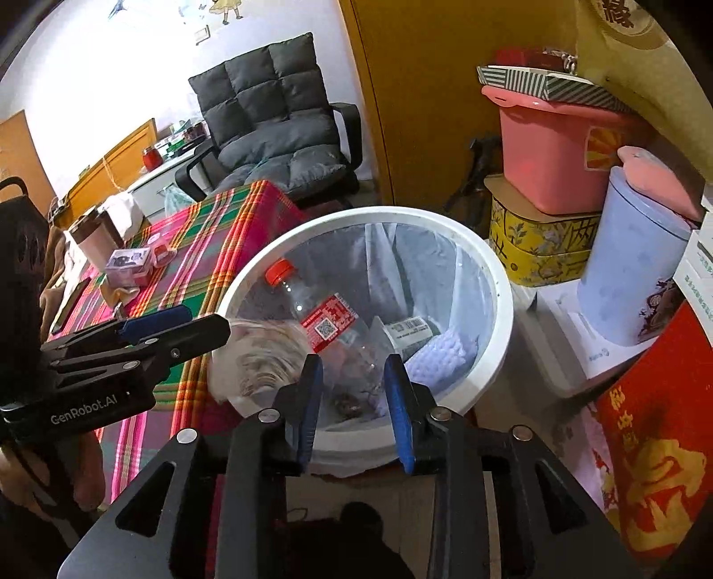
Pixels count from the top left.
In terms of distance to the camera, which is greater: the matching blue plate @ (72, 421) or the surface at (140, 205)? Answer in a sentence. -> No matching blue plate in view, so I can't say.
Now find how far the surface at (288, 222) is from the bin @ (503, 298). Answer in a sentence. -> The 3D distance between the bin @ (503, 298) and the surface at (288, 222) comes to 14.6 in.
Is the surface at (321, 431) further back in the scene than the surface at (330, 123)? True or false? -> False.
